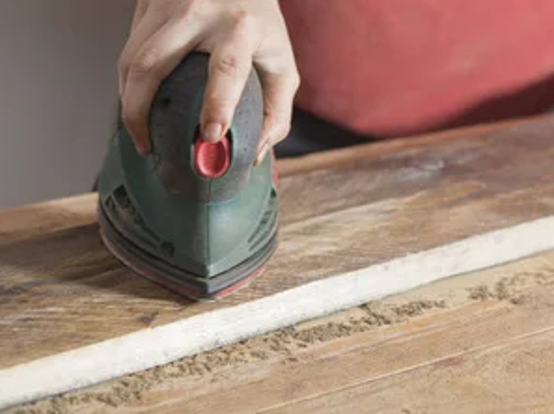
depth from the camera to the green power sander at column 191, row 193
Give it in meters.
1.12 m
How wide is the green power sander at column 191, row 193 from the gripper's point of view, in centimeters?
10 cm
